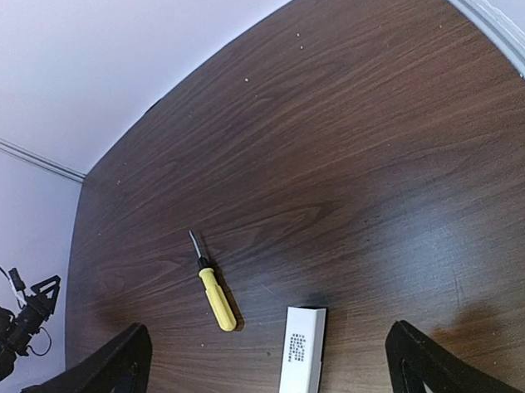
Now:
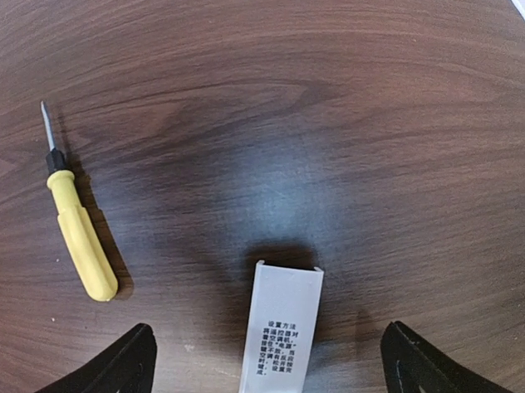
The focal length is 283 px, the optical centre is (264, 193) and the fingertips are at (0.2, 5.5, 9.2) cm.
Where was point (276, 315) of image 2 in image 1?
[295, 331]
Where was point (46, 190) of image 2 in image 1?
[199, 278]
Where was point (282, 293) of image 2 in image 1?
[298, 320]
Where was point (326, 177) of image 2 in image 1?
[332, 259]
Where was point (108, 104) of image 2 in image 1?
[226, 230]
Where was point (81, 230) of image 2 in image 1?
[217, 297]
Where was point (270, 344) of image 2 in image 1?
[293, 345]
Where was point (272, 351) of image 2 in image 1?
[294, 349]
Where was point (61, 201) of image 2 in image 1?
[207, 283]
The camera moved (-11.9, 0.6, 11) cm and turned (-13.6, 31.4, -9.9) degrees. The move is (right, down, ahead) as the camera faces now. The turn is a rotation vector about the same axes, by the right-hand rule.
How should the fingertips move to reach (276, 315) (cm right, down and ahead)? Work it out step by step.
Same point in image 1: (295, 331)
Lens distortion: large, but it mostly cancels out here
Without the rotation = (295, 331) rotated by (13.6, -31.4, 9.9) degrees = (115, 254)
Disparity in x = 115 - 276 = -161 px
Pixels from centre = 115 - 264 = -149 px
Depth = (focal length * move right - pixels from centre * move ahead) / disparity = (283 * (-11.9) - (-149) * 11) / (-161) = (-3367.7 - (-1639)) / (-161) = -1728.7 / (-161) = 10.7 cm
Right of the camera ~ 0.5 cm
Down from the camera ~ 5.0 cm
Offset = (right, down, depth) - fingertips = (0.5, 5.0, 10.7) - (0.2, 5.5, 9.2) = (0.3, -0.5, 1.5) cm
Between the fingers? no
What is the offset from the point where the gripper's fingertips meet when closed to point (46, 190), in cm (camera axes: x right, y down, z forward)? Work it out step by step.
Same point in image 1: (199, 278)
Lens distortion: too large to triangulate
Estimated depth ~ 15.5 cm
Right of the camera ~ -15.2 cm
Down from the camera ~ -0.2 cm
Offset = (right, down, depth) - fingertips = (-15.2, -0.2, 15.5) - (0.2, 5.5, 9.2) = (-15.4, -5.7, 6.3) cm
Between the fingers? no
